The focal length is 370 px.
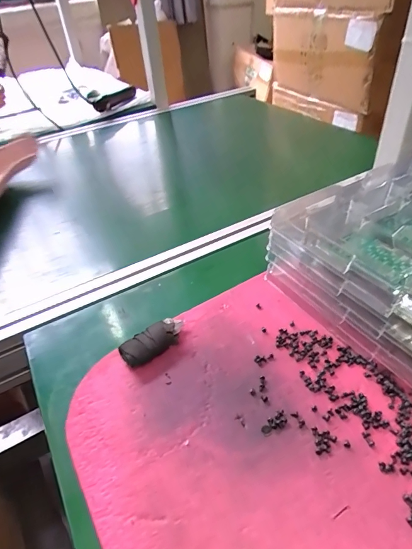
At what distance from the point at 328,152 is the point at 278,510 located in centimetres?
139.0

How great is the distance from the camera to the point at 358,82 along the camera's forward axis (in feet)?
4.180

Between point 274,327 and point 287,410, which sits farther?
point 274,327

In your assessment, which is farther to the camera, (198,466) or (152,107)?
(152,107)

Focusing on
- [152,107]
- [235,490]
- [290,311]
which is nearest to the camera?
[235,490]

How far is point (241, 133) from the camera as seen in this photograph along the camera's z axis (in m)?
1.343

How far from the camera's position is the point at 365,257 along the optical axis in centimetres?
35.9

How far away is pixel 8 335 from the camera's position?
42.6 cm

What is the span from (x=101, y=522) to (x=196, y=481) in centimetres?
7.3

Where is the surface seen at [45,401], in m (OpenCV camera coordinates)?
(-0.155, 0.122, 0.353)

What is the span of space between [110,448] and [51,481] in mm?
829

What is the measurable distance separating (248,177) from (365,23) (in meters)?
0.627

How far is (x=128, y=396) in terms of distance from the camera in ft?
1.114

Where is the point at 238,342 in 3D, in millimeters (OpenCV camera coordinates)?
(33, 70, 377)

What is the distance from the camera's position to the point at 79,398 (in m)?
0.342

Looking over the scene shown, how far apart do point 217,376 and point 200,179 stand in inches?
47.57

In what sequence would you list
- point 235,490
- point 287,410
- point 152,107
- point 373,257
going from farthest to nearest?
point 152,107 → point 373,257 → point 287,410 → point 235,490

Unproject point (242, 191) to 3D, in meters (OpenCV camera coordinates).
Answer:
(0.153, -0.346, 1.520)

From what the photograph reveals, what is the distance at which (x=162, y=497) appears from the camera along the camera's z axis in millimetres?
274

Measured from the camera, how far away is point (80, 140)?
3.300ft

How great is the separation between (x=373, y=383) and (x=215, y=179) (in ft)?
4.060

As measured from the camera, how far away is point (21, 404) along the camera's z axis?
1080 millimetres

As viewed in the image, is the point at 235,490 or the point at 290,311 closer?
the point at 235,490
